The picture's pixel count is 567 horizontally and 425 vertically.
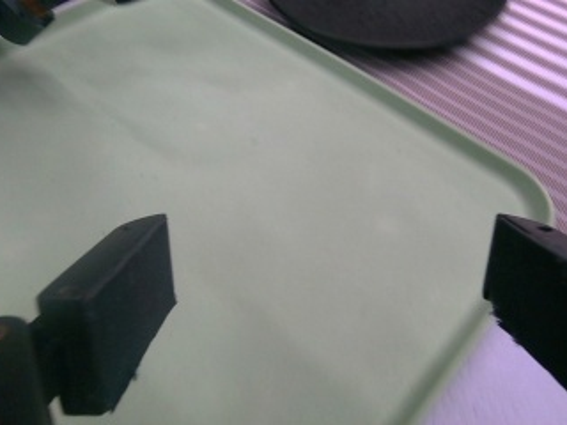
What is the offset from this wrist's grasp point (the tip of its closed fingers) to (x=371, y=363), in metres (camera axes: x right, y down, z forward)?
(0.029, 0.063, 0.064)

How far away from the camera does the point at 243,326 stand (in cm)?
18.6

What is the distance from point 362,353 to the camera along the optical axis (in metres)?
0.178

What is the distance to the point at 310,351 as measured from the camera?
0.589ft

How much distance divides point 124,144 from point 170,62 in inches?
3.31

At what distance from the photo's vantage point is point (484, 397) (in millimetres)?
170

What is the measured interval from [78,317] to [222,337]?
0.128 meters

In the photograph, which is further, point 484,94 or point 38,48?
point 38,48

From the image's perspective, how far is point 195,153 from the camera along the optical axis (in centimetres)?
24.6

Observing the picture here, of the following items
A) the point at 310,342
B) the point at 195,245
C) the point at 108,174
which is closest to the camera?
the point at 310,342

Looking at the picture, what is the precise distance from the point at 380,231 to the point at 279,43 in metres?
0.177

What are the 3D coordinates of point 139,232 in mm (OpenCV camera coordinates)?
(-32, 5, 86)

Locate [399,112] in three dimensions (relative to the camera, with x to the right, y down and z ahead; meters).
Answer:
(0.078, -0.067, 0.255)

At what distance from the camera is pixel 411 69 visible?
28.5cm

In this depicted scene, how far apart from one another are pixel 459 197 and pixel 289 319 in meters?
0.122

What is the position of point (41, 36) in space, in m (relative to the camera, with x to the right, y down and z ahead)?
(-0.194, -0.142, 0.311)

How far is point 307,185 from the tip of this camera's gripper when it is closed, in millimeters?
120

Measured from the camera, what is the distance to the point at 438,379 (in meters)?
0.167

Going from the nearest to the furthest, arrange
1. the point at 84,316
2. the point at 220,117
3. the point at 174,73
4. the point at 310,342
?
the point at 84,316
the point at 310,342
the point at 220,117
the point at 174,73

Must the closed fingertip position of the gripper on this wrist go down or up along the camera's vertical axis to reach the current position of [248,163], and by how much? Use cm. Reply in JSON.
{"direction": "up", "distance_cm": 3.7}

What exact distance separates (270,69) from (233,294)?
17.4 centimetres

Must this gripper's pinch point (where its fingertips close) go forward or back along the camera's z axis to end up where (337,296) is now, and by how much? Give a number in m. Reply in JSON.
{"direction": "forward", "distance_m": 0.081}

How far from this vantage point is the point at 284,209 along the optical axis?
0.222m

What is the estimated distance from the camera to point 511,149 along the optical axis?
0.245 metres

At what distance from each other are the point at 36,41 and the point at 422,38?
302mm

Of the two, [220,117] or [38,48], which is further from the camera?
[38,48]

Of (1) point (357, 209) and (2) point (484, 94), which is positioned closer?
(1) point (357, 209)
